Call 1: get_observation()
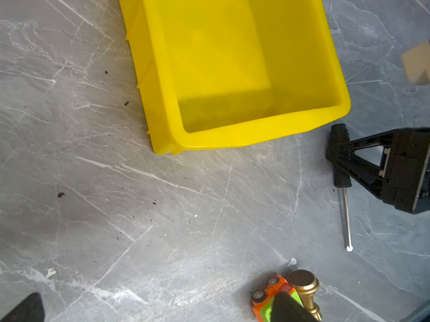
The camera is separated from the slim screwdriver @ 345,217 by 33.4 cm.
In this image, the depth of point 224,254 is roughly 24.2 cm.
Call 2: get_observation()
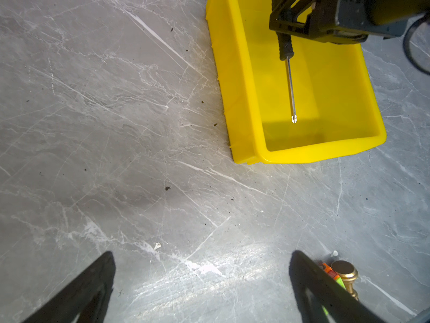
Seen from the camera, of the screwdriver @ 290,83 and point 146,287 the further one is the screwdriver @ 290,83.
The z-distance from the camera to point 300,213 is 26.0 cm.
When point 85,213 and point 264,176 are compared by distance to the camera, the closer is point 85,213.
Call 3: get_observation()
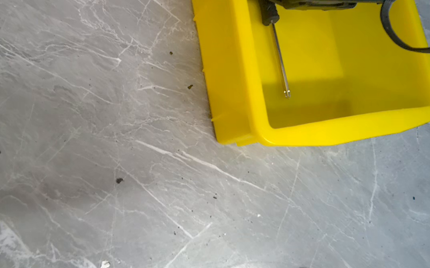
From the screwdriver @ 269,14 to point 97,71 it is 17.3 cm.
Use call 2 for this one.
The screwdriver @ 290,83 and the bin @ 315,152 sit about 10.6 cm from each other.
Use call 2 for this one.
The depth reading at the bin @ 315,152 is 19.1 cm.
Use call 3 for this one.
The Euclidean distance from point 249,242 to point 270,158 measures 7.3 cm.
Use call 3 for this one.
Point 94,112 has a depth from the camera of 20.3 cm.
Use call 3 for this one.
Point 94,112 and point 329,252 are 24.5 cm apart.
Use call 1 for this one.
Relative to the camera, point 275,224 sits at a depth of 27.9 cm.
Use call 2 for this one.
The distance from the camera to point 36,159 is 17.4 cm.
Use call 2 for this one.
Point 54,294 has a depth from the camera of 16.3 cm.
